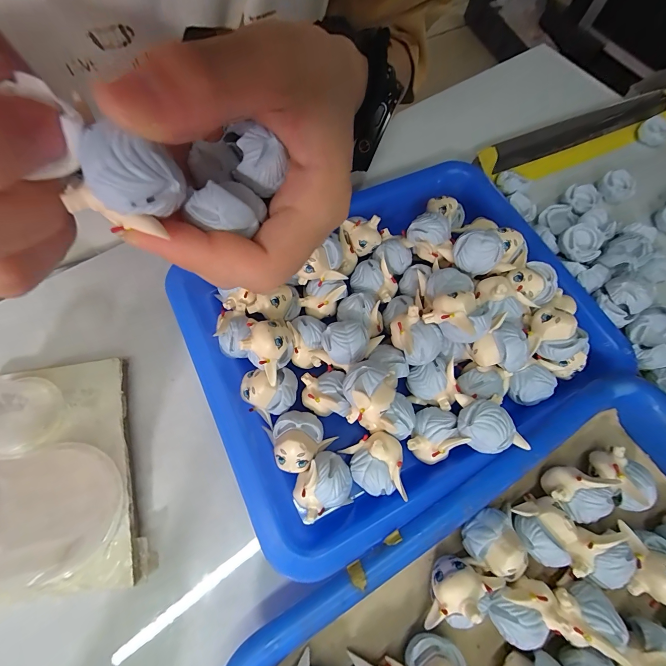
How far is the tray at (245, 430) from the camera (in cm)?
17.6
